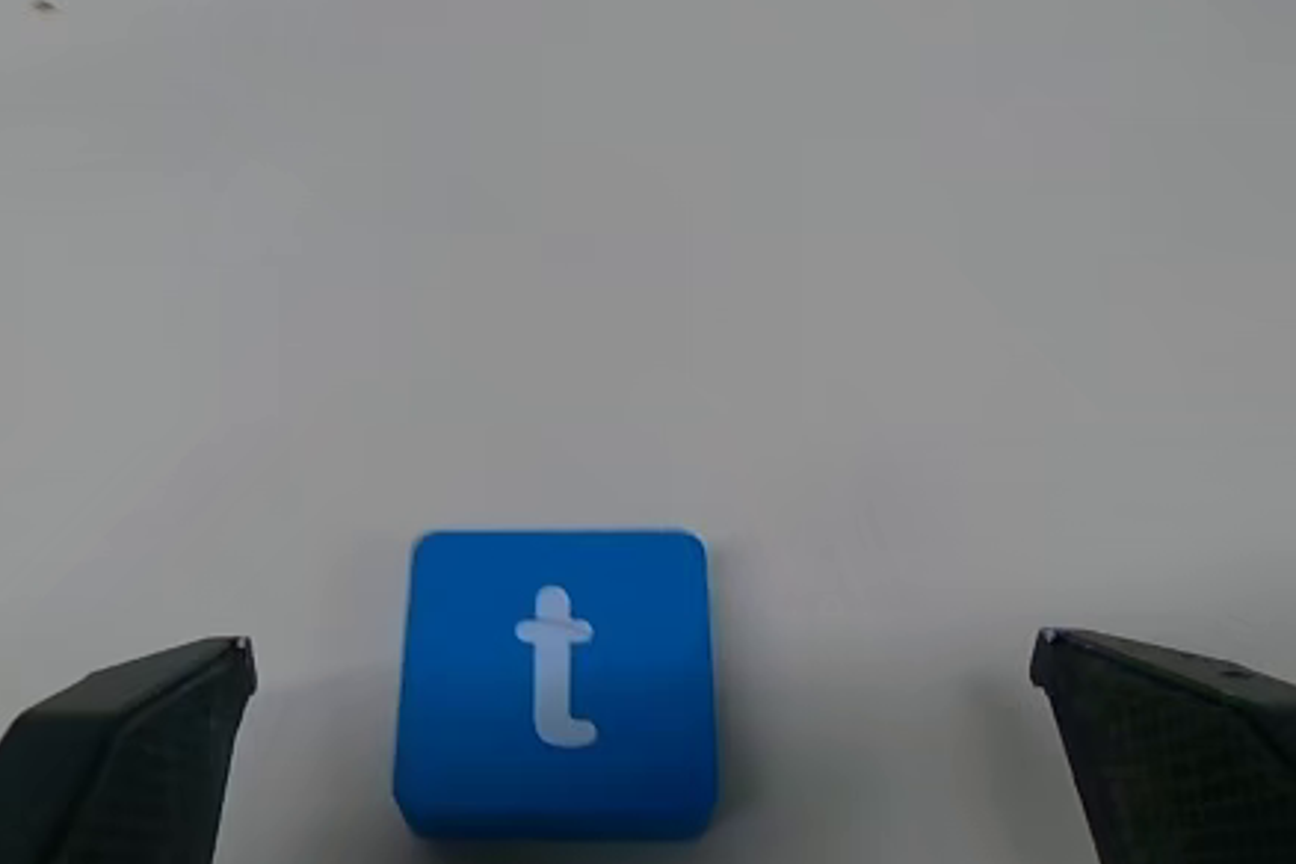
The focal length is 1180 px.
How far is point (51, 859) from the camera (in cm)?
6.4
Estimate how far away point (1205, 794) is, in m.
0.079
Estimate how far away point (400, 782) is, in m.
0.116
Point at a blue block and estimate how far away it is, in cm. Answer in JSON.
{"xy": [557, 720], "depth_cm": 12.0}
